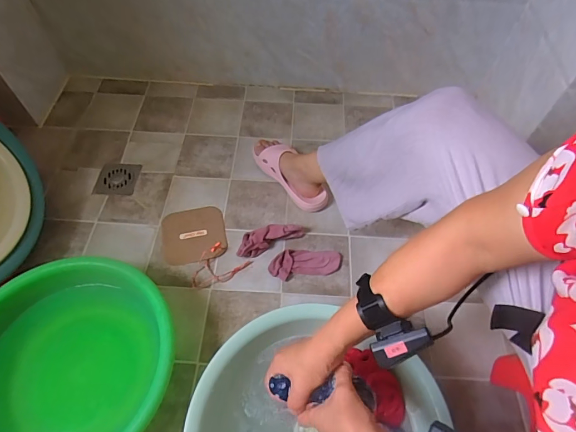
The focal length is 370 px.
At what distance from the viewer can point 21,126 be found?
1.016m

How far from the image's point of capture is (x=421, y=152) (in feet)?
1.688

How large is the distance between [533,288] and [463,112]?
234mm

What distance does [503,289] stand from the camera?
0.445 m

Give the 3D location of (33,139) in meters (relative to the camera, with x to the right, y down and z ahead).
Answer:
(-0.701, -0.210, 1.005)

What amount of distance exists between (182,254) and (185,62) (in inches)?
23.27

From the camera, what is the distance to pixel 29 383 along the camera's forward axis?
633 millimetres

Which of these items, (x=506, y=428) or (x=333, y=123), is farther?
(x=333, y=123)

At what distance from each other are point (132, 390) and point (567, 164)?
2.469 feet

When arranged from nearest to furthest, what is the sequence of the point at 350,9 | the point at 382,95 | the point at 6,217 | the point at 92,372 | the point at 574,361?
the point at 574,361 < the point at 92,372 < the point at 6,217 < the point at 350,9 < the point at 382,95

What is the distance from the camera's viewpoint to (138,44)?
3.307 ft

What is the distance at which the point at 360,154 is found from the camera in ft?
2.140

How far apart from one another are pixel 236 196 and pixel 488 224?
0.655 metres

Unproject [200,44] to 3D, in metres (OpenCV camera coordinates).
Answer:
(-0.247, -0.480, 1.026)

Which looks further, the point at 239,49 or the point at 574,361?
the point at 239,49

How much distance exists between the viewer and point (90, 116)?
3.422ft

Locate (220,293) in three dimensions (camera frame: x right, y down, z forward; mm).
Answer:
(-144, 165, 780)

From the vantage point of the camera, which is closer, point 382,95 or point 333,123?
point 333,123

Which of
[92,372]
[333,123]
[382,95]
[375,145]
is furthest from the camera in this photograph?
[382,95]

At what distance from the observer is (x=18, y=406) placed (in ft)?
2.007

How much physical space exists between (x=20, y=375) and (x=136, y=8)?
2.839ft

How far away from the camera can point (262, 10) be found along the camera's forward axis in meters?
0.932

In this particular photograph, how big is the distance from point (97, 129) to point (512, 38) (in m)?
1.131
